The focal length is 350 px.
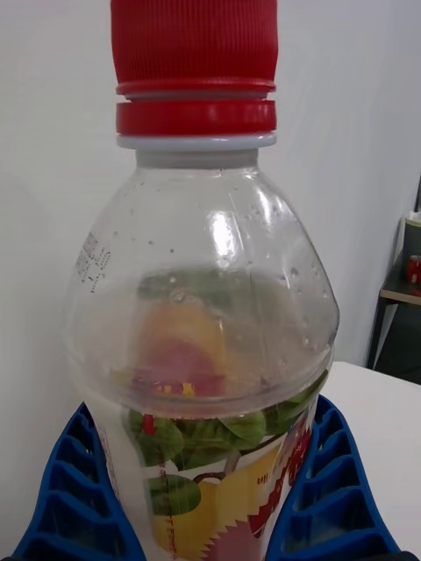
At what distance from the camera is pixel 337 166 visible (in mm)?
492

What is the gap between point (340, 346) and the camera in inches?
31.93

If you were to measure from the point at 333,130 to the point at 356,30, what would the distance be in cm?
13.0

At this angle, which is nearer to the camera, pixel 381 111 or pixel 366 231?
pixel 381 111

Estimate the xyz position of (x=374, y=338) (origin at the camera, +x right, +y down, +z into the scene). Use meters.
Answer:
(0.669, 0.228, 1.384)

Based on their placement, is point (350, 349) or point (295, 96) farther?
point (350, 349)

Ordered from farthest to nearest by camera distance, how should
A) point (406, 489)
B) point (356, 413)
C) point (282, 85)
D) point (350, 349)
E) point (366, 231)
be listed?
1. point (350, 349)
2. point (366, 231)
3. point (356, 413)
4. point (406, 489)
5. point (282, 85)

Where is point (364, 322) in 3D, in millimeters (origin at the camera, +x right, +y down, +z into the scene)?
(488, 125, 1079)

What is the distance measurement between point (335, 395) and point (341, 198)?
0.366 metres

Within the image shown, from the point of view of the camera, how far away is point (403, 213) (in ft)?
4.475

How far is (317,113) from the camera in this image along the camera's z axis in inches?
15.28

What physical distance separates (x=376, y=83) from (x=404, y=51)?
224mm

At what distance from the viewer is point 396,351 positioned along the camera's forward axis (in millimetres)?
1935

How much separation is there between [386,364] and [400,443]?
146.4cm

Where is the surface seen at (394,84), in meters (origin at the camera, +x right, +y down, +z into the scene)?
(0.379, -0.405, 0.699)

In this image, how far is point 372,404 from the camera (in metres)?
0.637

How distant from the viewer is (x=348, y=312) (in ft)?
2.652

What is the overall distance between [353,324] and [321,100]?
0.644 m

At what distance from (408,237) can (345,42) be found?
3.948 feet

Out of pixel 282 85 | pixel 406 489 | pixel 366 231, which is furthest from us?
pixel 366 231

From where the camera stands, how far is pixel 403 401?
2.109 feet

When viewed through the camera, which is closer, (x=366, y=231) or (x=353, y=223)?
(x=353, y=223)

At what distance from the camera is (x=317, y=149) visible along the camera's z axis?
40.9 centimetres
